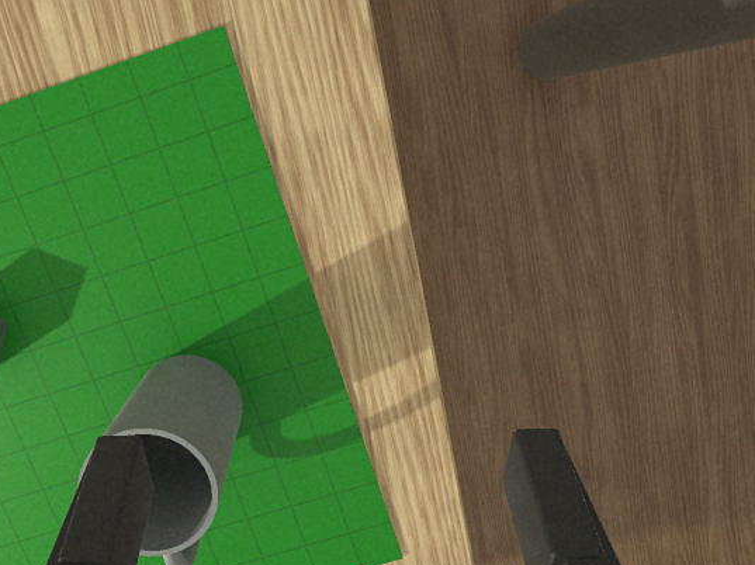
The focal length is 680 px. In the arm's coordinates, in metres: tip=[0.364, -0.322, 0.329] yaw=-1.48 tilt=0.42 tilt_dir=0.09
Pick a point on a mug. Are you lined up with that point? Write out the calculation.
Mug: pixel (196, 420)
Where the gripper would land: (321, 230)
Error right in the picture: about -0.068 m
Error up in the picture: about -0.086 m
Picture right, in the arm's axes = (cos(yaw), sin(yaw)) = (cos(-1.48), sin(-1.48)) = (0.091, -0.996)
Picture up, in the arm's axes = (-sin(yaw), cos(yaw)) = (0.996, 0.091)
Move = error right * picture right + error up * picture up = -0.068 * (0.091, -0.996) + (-0.086) * (0.996, 0.091) = (-0.092, 0.060) m
New position = tip + move = (0.364, -0.322) + (-0.092, 0.060) = (0.272, -0.262) m
Length of the move = sqrt((-0.092)^2 + 0.060^2) = 0.110 m
Lined up (within 0.02 m)? 0.110 >= 0.02, so no
